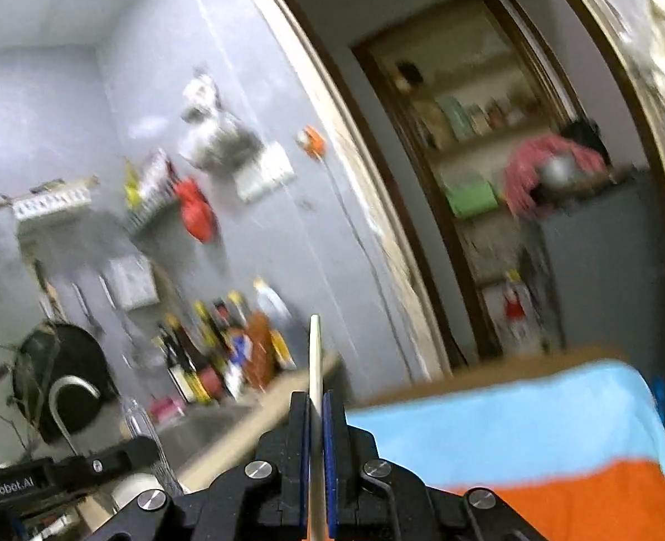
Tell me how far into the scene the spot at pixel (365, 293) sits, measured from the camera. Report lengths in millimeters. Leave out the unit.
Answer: 806
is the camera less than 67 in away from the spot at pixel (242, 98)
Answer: yes
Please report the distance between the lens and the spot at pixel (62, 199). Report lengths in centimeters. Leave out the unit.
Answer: 74.1
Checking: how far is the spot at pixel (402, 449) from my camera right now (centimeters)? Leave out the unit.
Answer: 37.5
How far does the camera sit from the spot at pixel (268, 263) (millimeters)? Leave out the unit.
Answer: 908
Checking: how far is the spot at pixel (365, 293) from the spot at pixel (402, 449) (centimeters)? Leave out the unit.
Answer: 46.2
